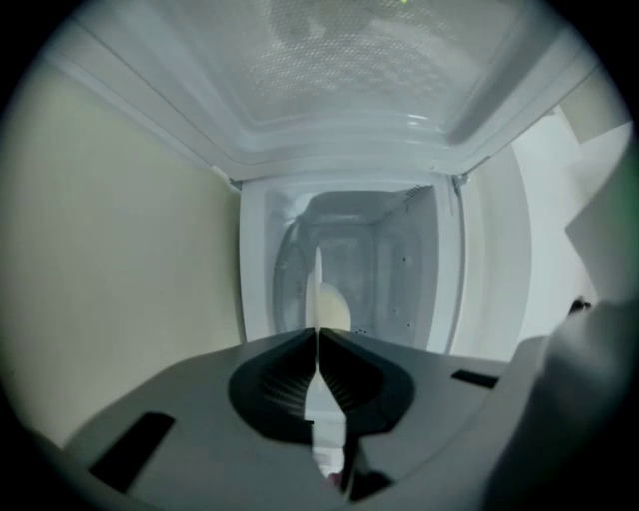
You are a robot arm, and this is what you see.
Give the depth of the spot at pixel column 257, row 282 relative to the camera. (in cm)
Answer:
14.7 centimeters or so.
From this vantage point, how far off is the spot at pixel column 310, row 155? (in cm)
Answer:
Maybe 10.3 centimeters.
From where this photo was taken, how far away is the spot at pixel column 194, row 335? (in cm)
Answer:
The depth is 10.4 centimeters.
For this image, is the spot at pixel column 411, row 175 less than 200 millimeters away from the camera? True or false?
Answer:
True.
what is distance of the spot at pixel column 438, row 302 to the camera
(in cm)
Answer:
It's about 12.2 centimeters away.
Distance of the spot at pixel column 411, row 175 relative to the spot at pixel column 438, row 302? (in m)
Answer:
approx 0.126 meters
